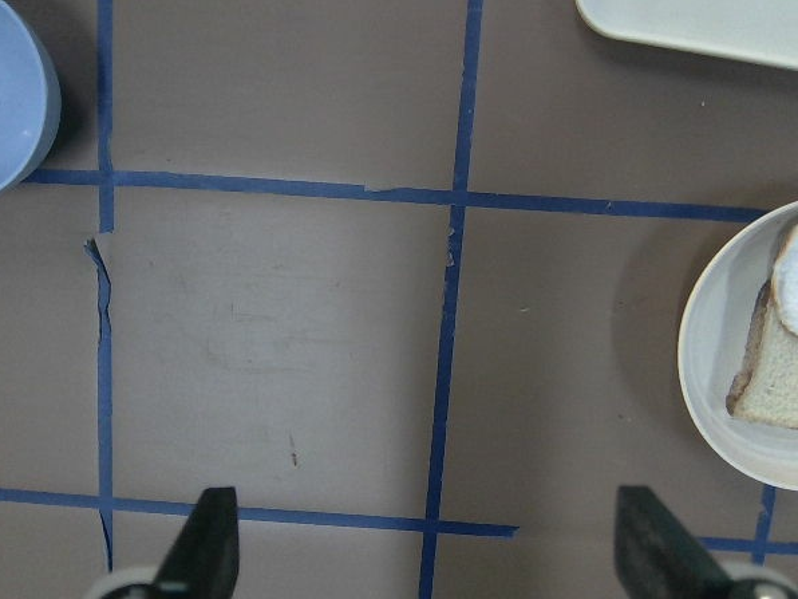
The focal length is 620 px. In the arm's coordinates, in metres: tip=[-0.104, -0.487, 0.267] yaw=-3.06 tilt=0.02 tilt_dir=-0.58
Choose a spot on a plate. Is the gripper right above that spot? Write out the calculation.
Plate: at (715, 318)
Going straight down, the gripper lands at: (400, 322)
Error right in the image ≈ 0.213 m
Error up in the image ≈ 0.001 m
Image right, in the arm's axes = (cos(yaw), sin(yaw)) = (cos(-3.06), sin(-3.06)) = (-0.997, -0.082)
Image up, in the arm's axes = (-sin(yaw), cos(yaw)) = (0.082, -0.997)
Move = error right × image right + error up × image up = 0.213 × (-0.997, -0.082) + 0.001 × (0.082, -0.997) = (-0.212, -0.018) m
Goal = tip + move = (-0.104, -0.487) + (-0.212, -0.018) = (-0.316, -0.505) m
Distance to move = √((-0.212)² + (-0.018)²) = 0.213 m
Lined up (within 0.02 m)? 0.213 ≥ 0.02, so no
